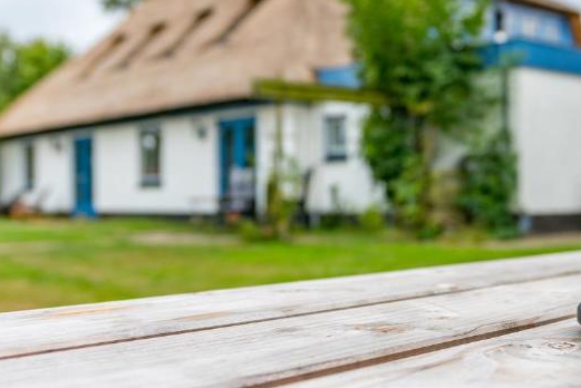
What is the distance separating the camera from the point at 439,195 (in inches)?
402

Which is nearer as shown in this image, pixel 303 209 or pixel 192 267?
pixel 192 267

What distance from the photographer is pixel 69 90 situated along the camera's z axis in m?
19.4

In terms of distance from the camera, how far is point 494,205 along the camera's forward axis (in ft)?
32.2

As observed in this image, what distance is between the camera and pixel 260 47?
43.9ft

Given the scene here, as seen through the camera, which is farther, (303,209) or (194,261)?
(303,209)

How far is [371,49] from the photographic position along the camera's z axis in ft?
33.1

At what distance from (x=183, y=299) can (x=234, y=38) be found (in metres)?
13.4

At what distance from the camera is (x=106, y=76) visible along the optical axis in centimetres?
1827

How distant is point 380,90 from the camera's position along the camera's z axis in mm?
10313

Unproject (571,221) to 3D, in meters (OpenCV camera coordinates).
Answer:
(3.98, 0.40, 10.57)

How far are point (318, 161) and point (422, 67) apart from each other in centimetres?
344

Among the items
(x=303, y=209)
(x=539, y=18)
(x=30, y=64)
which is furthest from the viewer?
(x=30, y=64)

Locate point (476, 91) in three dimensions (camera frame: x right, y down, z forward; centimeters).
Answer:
(252, -139, 1021)

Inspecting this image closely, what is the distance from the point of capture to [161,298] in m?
1.57

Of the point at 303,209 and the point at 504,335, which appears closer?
the point at 504,335

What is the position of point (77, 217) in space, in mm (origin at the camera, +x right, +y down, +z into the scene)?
(-4822, 530, 18608)

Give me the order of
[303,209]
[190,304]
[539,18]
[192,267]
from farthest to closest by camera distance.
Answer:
[539,18]
[303,209]
[192,267]
[190,304]

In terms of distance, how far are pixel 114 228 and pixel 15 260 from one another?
543cm

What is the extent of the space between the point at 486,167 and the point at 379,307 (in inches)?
354

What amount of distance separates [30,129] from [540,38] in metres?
12.1

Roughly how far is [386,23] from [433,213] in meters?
2.57

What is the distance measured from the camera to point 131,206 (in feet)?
54.8
